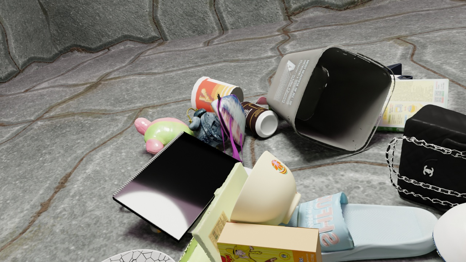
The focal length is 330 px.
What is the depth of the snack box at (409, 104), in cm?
77.2
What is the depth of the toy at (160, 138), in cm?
89.3
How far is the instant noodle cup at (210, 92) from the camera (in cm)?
103.0
